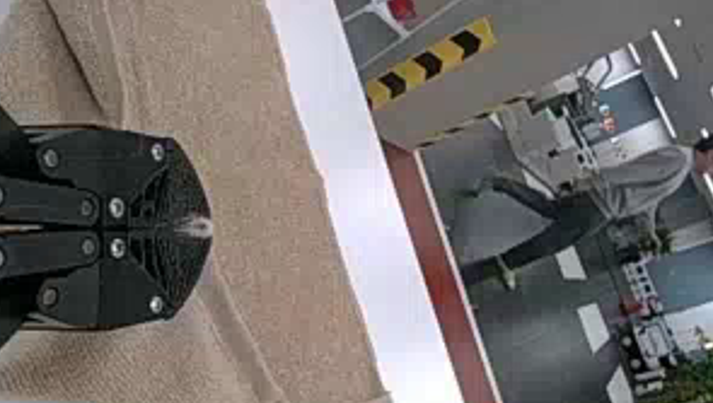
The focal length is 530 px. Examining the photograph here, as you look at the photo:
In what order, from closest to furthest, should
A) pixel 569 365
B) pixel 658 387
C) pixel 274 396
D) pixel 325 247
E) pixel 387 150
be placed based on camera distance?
1. pixel 274 396
2. pixel 325 247
3. pixel 387 150
4. pixel 569 365
5. pixel 658 387

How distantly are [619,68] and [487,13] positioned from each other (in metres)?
11.052

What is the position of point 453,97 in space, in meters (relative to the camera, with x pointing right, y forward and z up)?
(0.490, 2.658, 0.524)

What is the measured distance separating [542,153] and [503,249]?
10.216 feet

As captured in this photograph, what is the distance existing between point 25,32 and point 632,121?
12.871 m

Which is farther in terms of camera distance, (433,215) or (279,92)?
(433,215)

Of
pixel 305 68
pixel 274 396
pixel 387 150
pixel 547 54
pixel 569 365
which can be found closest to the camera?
pixel 274 396

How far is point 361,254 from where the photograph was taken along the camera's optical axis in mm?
488

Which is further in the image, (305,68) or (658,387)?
(658,387)

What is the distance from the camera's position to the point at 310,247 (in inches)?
16.05

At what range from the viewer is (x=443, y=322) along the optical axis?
2.684 m

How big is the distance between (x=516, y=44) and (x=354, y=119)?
1990 millimetres

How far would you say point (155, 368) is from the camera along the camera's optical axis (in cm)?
26.8

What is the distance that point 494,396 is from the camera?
2.843m

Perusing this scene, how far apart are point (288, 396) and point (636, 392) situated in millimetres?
8696

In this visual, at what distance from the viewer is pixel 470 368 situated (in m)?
2.722

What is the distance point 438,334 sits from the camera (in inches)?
21.80

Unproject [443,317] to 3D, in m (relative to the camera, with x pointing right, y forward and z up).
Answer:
(0.456, 2.710, -0.609)

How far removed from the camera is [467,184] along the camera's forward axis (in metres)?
4.163

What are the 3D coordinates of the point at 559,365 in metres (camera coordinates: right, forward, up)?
(1.736, 4.337, -1.407)

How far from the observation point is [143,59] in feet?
1.119

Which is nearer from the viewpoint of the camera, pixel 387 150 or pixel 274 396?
pixel 274 396

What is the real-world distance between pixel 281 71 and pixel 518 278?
4.167 meters
